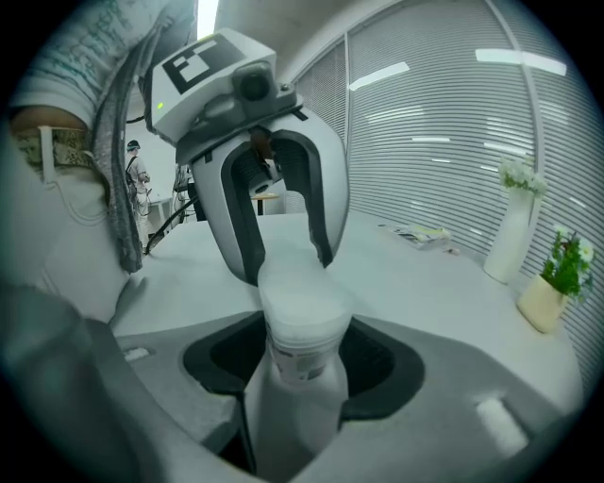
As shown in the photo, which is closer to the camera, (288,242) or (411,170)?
(288,242)

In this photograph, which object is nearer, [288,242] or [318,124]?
[318,124]

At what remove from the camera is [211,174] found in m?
0.098

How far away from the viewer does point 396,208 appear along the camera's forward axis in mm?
729

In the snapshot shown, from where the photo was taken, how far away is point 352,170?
0.953m

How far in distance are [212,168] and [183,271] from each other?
20.9cm

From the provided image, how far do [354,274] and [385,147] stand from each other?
880mm

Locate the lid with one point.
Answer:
(304,287)

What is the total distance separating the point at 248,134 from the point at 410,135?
0.911 m

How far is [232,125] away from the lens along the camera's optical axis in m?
0.093

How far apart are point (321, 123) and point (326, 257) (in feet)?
0.369

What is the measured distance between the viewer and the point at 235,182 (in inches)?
4.15

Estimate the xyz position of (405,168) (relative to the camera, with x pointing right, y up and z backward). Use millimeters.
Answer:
(564, 405, -632)

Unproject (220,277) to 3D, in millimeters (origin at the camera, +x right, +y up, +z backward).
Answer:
(-131, -57, -205)

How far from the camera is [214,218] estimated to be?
0.099 metres

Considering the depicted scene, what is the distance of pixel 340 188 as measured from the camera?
0.330ft

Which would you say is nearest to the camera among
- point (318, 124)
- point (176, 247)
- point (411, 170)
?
point (318, 124)

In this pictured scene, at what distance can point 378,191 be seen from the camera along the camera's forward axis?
0.811 meters
